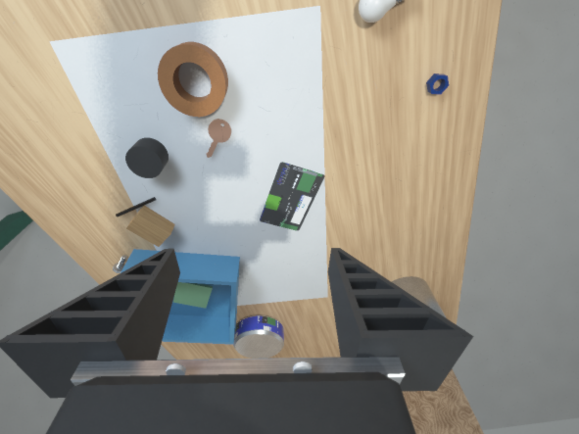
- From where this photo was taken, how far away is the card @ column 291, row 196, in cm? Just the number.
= 34.6
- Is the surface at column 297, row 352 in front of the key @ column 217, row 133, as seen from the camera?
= No
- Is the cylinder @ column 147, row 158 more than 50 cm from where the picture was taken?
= No
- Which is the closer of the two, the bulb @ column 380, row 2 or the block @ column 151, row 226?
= bulb
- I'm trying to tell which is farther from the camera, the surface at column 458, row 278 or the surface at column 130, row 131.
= surface at column 458, row 278
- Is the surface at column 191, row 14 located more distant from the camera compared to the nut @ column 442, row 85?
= No
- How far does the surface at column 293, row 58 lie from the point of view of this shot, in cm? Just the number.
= 26.2
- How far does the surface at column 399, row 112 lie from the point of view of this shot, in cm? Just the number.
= 29.5
